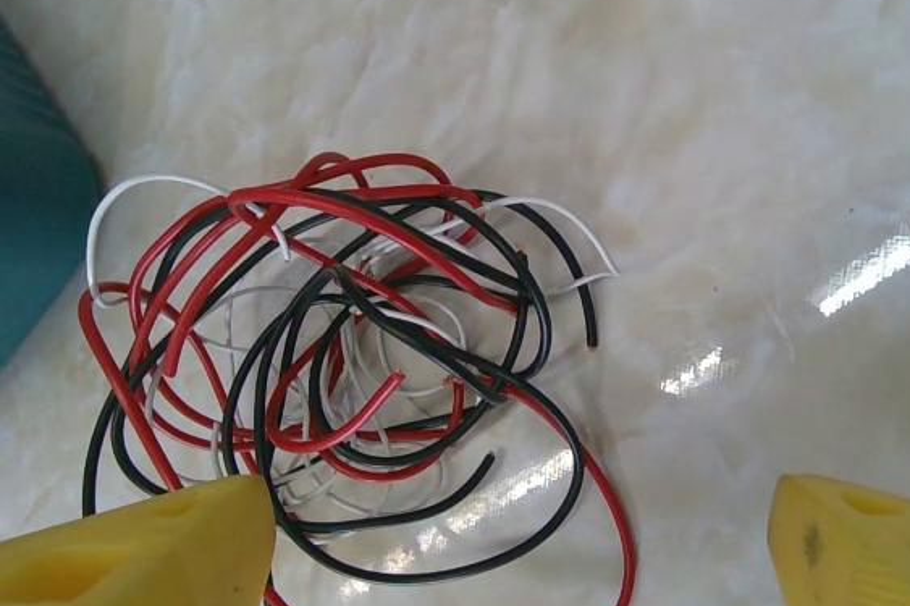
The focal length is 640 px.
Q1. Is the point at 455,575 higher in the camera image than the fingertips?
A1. no

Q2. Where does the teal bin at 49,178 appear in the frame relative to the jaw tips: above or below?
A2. above

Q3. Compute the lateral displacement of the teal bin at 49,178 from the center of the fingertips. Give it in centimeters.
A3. 18.6 centimeters left

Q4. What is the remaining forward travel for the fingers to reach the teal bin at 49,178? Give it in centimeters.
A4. 17.3 centimeters

